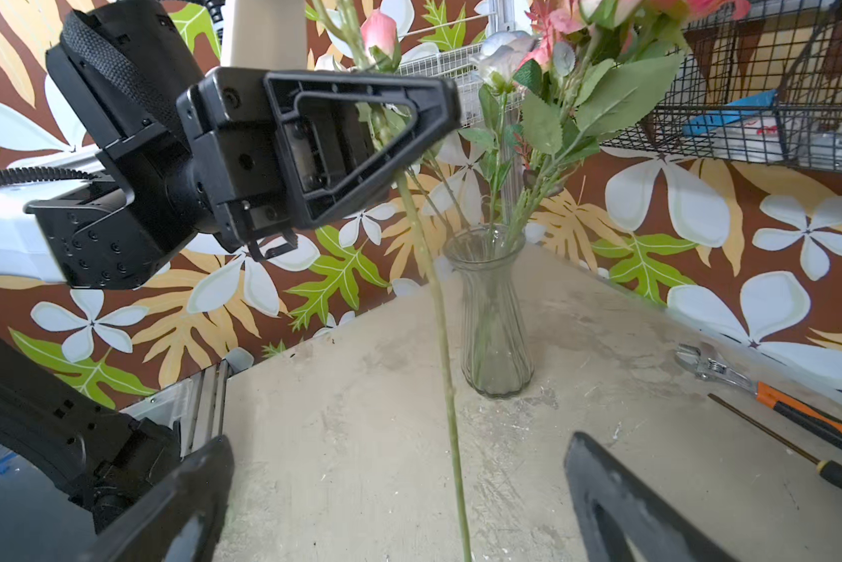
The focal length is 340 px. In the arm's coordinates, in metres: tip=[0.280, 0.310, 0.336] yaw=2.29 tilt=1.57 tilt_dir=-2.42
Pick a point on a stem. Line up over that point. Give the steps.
Stem: pixel (463, 530)
Spot straight below the gripper: below the picture
Gap right in the picture ≈ 0.007 m
Gap up in the picture ≈ 0.134 m
Picture right, in the arm's axes = (cos(yaw), sin(yaw)) = (cos(2.29), sin(2.29)) = (-0.659, 0.752)
Picture up, in the arm's axes = (-sin(yaw), cos(yaw)) = (-0.752, -0.659)
Move = gap right × picture right + gap up × picture up = 0.007 × (-0.659, 0.752) + 0.134 × (-0.752, -0.659) = (-0.105, -0.083) m
Target = tip + move = (0.280, 0.310) + (-0.105, -0.083) = (0.175, 0.227) m
Length of the move = √((-0.105)² + (-0.083)²) = 0.134 m
Lined up before the move (within 0.02 m)? 0.134 ≥ 0.02, so no
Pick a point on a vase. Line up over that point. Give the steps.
Vase: pixel (496, 365)
Spot straight below the gripper: below the picture
Gap right in the picture ≈ 0.084 m
Gap up in the picture ≈ 0.289 m
Picture right, in the arm's axes = (cos(yaw), sin(yaw)) = (cos(2.29), sin(2.29)) = (-0.659, 0.752)
Picture up, in the arm's axes = (-sin(yaw), cos(yaw)) = (-0.752, -0.659)
Move = gap right × picture right + gap up × picture up = 0.084 × (-0.659, 0.752) + 0.289 × (-0.752, -0.659) = (-0.273, -0.127) m
Target = tip + move = (0.280, 0.310) + (-0.273, -0.127) = (0.007, 0.183) m
Length of the move = √((-0.273)² + (-0.127)²) = 0.301 m
Lined up before the move (within 0.02 m)? 0.301 ≥ 0.02, so no
